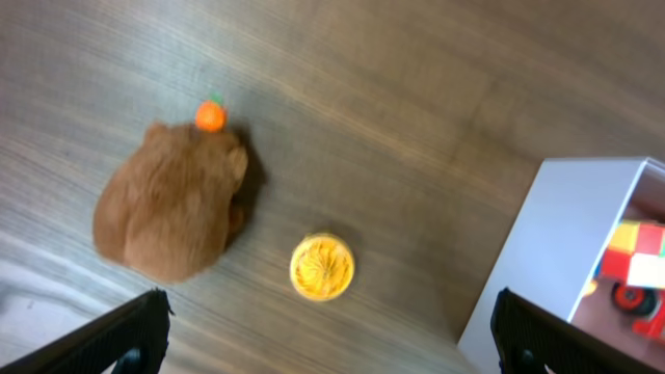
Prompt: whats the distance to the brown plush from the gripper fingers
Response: 139mm

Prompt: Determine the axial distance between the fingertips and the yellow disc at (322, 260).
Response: 144mm

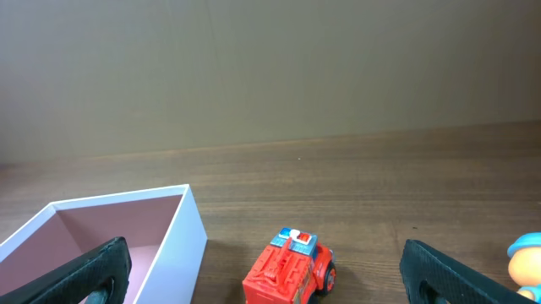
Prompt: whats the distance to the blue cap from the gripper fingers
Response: 288mm

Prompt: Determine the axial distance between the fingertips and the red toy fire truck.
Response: 93mm

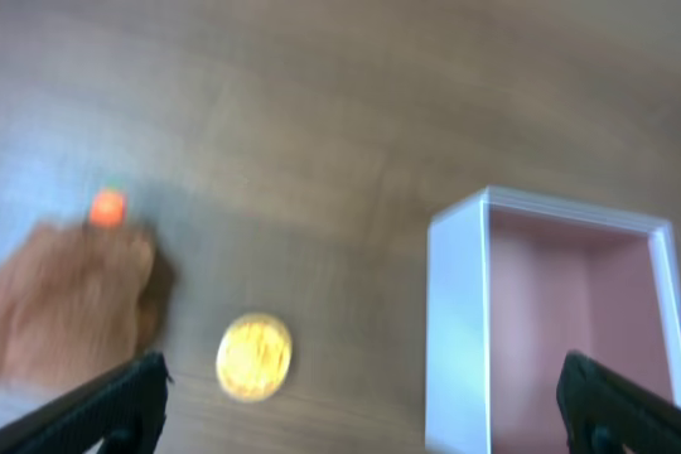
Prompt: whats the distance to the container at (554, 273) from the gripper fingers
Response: 385mm

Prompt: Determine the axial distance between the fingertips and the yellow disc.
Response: 151mm

